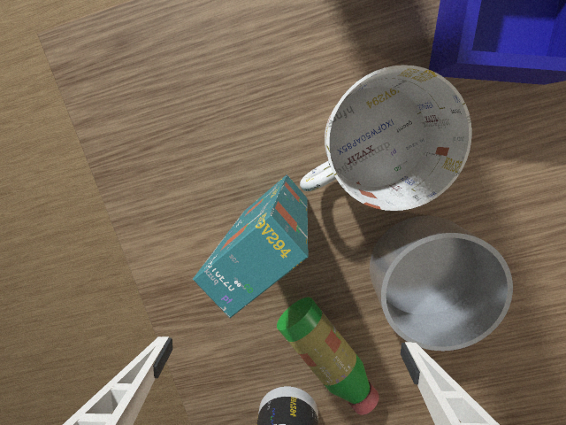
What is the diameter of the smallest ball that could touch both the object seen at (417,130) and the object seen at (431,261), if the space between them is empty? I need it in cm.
3.4 centimetres

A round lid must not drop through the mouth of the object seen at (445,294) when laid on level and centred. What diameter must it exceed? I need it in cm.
9.6 centimetres

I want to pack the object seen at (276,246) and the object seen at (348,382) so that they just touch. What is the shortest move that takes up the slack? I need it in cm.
7.7 centimetres

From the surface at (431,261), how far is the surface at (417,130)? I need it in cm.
12.4 centimetres

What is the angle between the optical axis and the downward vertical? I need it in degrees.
14 degrees

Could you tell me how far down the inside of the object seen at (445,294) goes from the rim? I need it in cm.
5.3 centimetres

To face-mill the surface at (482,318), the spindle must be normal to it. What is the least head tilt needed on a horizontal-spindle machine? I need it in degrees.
0 degrees

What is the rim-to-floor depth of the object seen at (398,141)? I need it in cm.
8.0 centimetres

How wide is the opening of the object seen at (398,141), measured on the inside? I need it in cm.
9.4 centimetres

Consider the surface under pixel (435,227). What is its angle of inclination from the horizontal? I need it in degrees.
89 degrees

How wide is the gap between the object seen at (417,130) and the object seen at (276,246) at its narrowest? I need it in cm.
0.7 centimetres

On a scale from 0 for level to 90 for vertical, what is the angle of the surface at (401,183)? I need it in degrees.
87 degrees

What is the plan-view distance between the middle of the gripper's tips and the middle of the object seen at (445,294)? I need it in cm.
13.1 centimetres

